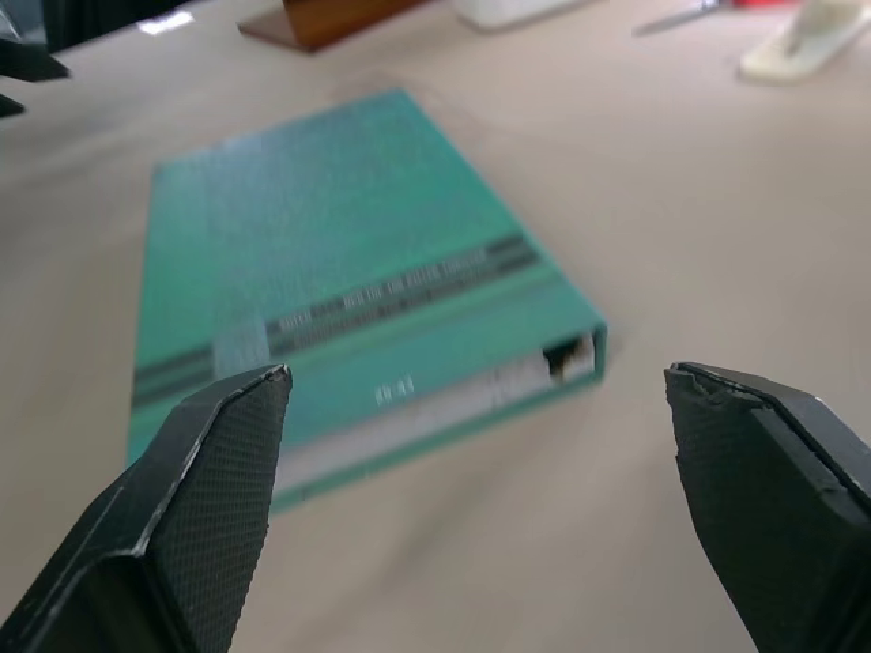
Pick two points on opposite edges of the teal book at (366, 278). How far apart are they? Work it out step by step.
True size ≈ 16.2 cm
Edge pixels: (135, 370), (516, 219)
Size in the image = sqrt((516 - 135)^2 + (370 - 219)^2) = 410 px
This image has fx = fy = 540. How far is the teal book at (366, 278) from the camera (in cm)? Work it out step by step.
Depth = focal length * true size / size in the image = 540 * 16.2 / 410 = 21.3 cm
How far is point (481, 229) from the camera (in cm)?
22.5
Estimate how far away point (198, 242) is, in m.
0.255
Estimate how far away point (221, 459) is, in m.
0.070
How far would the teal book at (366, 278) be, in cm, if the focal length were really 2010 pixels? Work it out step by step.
Depth = focal length * true size / size in the image = 2010 * 16.2 / 410 = 79.4 cm
